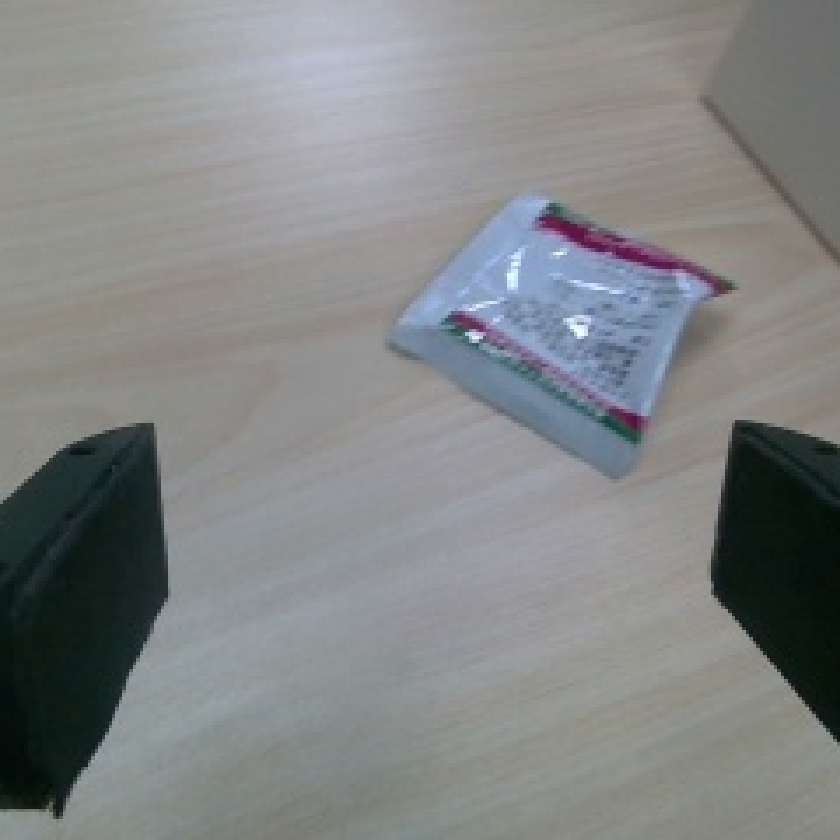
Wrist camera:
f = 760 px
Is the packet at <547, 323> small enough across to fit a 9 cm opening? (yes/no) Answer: Yes.
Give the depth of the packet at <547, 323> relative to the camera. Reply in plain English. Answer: The distance from the camera to the packet at <547, 323> is 204 mm.
